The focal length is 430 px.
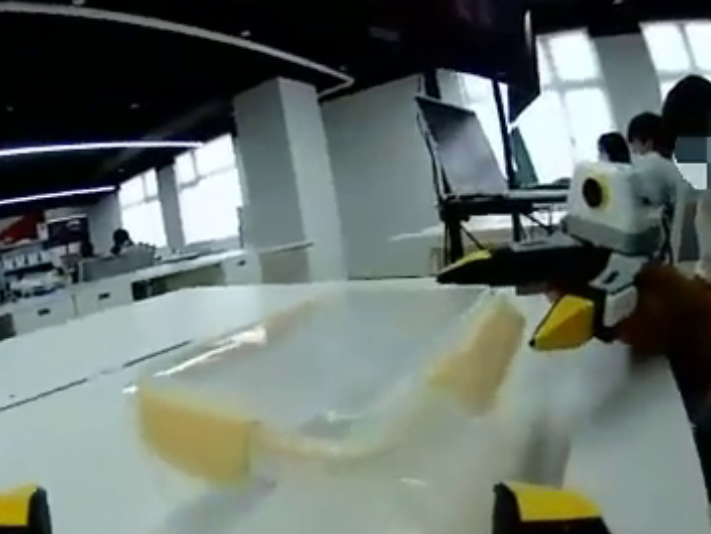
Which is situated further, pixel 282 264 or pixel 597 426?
pixel 282 264

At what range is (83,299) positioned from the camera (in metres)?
2.094

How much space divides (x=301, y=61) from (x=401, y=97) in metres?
1.360

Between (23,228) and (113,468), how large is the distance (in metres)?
6.255

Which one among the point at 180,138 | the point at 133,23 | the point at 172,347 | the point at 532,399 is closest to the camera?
the point at 532,399

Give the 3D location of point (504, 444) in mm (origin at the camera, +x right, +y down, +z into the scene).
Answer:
(92, 100, 224)

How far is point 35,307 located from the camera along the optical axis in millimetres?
1848

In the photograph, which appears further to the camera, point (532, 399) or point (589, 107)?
point (589, 107)

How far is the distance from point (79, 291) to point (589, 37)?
5394 mm

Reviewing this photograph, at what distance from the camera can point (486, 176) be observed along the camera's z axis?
1.016 metres

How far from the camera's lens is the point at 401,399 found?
0.130 m

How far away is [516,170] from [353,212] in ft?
12.359

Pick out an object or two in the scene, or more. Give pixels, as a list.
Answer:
- storage box (311, 385)

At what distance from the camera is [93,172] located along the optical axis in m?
5.438

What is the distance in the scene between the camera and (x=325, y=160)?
4843 millimetres

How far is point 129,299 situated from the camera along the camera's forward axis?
7.673ft

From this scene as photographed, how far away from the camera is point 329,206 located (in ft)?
15.734

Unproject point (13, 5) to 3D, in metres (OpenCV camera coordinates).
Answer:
(-2.005, -1.747, 1.629)
